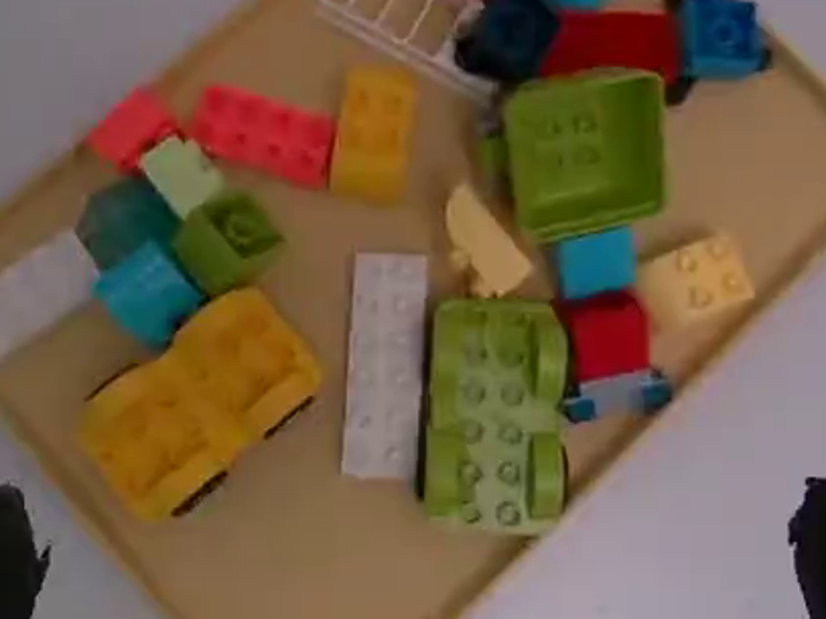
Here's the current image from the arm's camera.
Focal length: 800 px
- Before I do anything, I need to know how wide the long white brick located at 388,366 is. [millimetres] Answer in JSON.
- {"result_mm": 33}
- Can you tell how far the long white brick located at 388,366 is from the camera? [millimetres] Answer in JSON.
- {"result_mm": 344}
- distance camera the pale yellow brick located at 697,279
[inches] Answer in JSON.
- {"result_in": 13.7}
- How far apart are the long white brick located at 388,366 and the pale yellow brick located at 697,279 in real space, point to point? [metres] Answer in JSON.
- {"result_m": 0.141}
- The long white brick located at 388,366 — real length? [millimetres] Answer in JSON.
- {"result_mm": 97}
